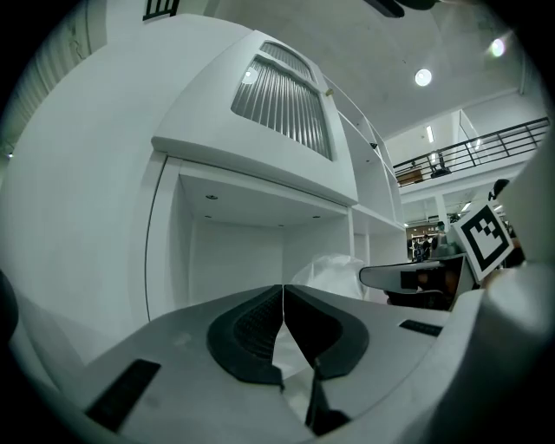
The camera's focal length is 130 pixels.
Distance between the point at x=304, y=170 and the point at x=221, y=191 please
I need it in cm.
about 10.1 centimeters
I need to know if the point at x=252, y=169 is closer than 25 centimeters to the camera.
yes
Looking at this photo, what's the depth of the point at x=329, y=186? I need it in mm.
about 175 millimeters
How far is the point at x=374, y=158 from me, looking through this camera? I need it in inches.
about 19.2 inches
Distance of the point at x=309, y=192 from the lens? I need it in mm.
about 175 millimeters
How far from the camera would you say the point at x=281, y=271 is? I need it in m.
about 0.383 meters
